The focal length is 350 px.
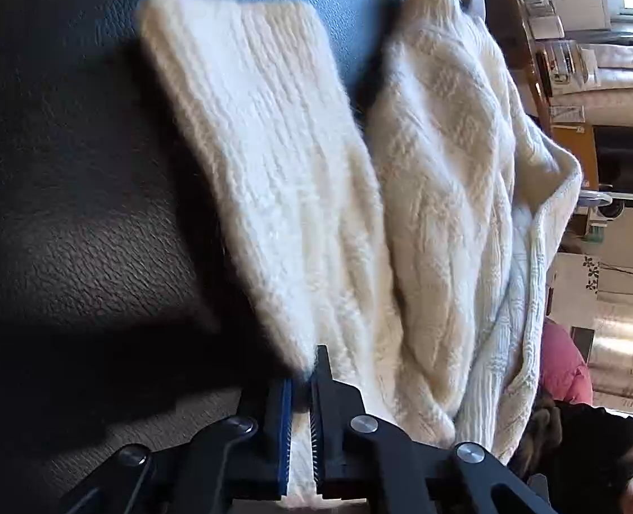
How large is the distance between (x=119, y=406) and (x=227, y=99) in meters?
0.106

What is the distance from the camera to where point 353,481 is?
0.217 ft

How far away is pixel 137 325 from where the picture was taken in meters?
0.100

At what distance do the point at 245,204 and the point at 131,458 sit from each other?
0.250 feet

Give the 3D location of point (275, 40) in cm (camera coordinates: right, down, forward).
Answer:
(-1.4, -8.0, 10.9)

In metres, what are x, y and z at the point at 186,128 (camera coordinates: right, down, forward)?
(-0.037, -0.037, 0.090)

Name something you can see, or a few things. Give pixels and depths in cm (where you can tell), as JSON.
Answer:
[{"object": "black leather table", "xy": [21, 174], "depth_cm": 6.9}, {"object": "cream cable-knit sweater", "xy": [442, 207]}]

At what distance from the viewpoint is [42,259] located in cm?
7.6

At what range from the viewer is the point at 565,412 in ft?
2.021

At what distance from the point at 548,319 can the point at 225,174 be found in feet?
6.196

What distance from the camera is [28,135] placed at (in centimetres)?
6.9

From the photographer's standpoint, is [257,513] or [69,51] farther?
[257,513]

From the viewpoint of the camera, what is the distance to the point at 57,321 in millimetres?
80

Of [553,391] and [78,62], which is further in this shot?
[553,391]

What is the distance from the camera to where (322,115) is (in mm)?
127

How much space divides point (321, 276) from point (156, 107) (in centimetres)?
8.4

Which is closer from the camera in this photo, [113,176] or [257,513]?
[113,176]

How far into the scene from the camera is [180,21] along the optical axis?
81 mm
